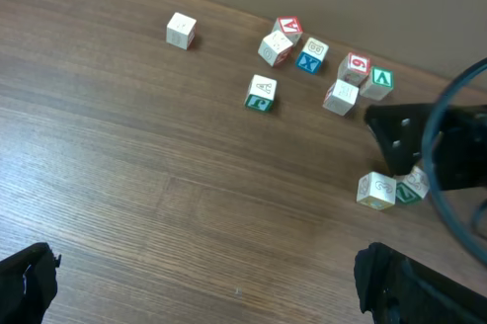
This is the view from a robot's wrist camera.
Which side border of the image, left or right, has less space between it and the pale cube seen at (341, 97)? right
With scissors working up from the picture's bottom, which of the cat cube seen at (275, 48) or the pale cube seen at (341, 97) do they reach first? the pale cube
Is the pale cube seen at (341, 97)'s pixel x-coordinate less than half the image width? no
